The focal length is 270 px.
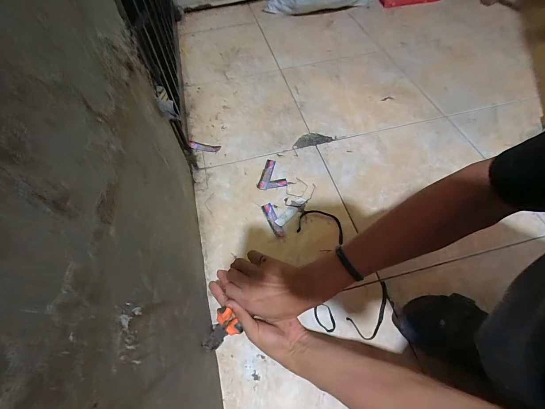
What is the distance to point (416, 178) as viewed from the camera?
662 mm

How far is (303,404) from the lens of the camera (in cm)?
44.5

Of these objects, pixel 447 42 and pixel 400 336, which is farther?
pixel 447 42

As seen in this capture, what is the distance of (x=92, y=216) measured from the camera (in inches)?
8.27

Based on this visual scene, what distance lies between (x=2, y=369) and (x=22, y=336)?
1.6cm

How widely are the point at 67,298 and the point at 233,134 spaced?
2.211 ft

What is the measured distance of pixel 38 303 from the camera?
14.5cm

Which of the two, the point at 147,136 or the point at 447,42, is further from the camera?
the point at 447,42

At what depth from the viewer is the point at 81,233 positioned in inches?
7.67

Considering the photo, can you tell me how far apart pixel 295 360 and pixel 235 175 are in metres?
0.462

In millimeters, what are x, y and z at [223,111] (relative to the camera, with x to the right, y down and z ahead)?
(-156, -293, 856)

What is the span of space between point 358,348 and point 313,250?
7.83 inches

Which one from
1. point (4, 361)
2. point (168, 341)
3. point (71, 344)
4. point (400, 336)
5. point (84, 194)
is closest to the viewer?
point (4, 361)

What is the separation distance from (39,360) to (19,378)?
1.3 centimetres

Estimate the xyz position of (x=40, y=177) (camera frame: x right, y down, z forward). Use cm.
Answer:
(-14.1, -1.7, 16.5)

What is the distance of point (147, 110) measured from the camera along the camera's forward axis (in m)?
0.403

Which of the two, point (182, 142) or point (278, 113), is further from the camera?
point (278, 113)

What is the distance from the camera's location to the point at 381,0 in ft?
3.713

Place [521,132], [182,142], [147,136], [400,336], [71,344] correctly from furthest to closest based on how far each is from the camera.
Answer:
[521,132]
[182,142]
[400,336]
[147,136]
[71,344]

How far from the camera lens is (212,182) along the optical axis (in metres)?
0.707

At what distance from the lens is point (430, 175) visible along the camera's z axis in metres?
0.657

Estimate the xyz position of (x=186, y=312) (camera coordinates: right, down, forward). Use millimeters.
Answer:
(-127, 161, 402)

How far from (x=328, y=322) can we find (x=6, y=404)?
0.462 m
